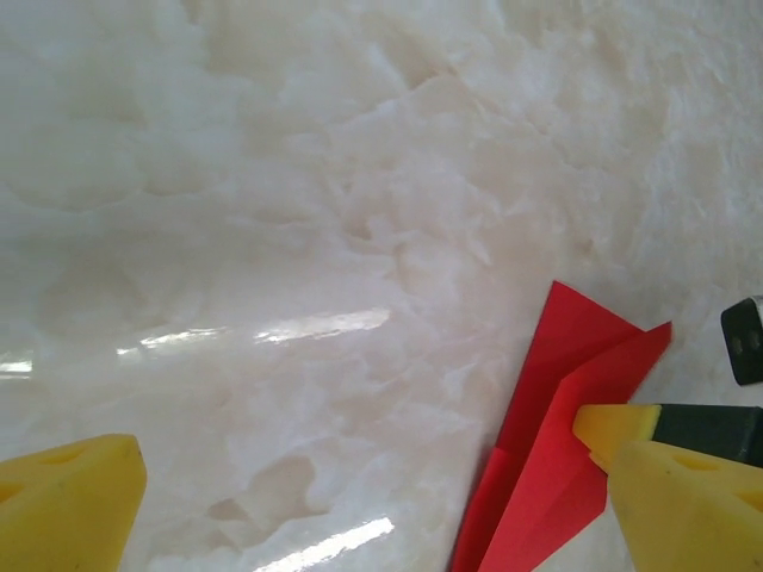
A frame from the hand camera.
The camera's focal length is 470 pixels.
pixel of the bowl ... not in the image
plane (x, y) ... column 549, row 453
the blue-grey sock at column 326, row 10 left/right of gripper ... can't see any blue-grey sock
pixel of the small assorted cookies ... not in the image
